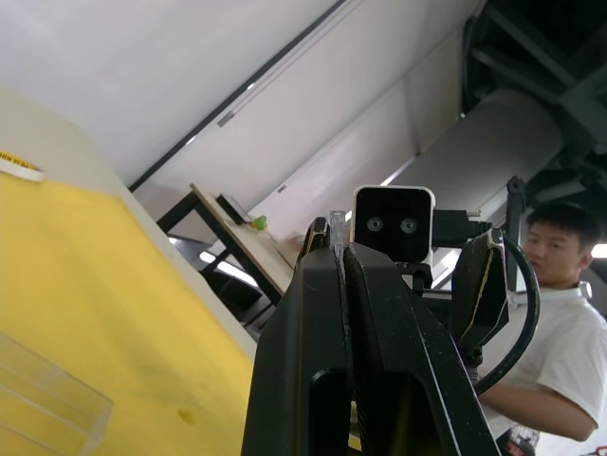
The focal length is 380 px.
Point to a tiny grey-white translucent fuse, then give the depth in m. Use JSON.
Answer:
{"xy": [334, 225], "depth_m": 0.105}

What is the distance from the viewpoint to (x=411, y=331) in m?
0.06

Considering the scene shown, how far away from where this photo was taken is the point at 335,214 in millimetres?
107

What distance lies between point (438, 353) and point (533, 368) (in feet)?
3.67

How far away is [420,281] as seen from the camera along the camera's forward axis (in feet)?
0.65

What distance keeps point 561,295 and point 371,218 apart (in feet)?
3.45

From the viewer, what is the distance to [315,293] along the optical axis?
0.228 ft

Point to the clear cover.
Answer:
(47, 404)

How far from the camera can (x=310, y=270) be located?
0.08 m

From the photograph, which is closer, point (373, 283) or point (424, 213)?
point (373, 283)

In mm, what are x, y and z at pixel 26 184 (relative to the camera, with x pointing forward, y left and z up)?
(445, 334, 48)

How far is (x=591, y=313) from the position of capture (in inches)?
37.28

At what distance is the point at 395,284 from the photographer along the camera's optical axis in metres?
0.07

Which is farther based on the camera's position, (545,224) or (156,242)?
(545,224)

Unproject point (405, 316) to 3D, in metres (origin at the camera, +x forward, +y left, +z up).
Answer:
(0.066, -0.018, -0.016)

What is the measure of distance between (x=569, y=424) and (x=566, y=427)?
0.01 meters

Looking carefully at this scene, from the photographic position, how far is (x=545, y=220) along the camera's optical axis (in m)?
1.02

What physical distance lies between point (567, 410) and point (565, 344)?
0.509 ft

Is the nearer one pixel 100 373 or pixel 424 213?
pixel 424 213

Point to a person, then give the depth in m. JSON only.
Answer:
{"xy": [559, 313], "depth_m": 0.974}
